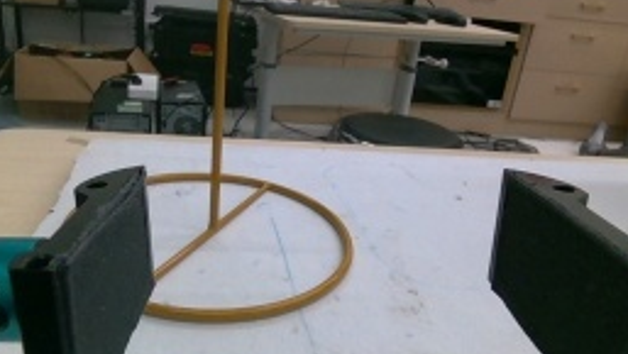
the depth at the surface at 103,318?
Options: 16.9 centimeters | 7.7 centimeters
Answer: 7.7 centimeters
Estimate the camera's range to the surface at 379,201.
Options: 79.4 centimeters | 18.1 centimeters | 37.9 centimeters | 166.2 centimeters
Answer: 37.9 centimeters
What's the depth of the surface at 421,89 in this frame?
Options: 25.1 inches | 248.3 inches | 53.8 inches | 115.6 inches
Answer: 115.6 inches
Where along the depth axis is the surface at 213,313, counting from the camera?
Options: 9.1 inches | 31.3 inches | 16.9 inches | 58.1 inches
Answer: 9.1 inches
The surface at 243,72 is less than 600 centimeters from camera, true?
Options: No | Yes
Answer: Yes
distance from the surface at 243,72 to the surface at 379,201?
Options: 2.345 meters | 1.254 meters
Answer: 2.345 meters
